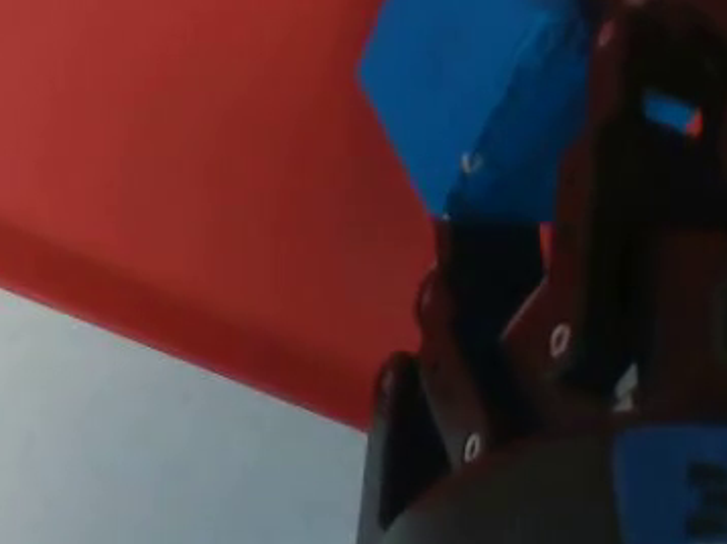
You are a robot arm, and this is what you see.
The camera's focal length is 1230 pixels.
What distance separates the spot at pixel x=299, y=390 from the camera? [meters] 0.355 m.
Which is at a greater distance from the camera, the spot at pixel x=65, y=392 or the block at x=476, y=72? The spot at pixel x=65, y=392.
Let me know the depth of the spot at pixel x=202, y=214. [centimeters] 32.0 cm.
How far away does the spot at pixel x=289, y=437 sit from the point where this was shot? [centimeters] 38.8 cm.
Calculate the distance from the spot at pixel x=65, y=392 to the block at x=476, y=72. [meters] 0.179 m.
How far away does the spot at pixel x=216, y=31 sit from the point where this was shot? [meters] 0.286 m.
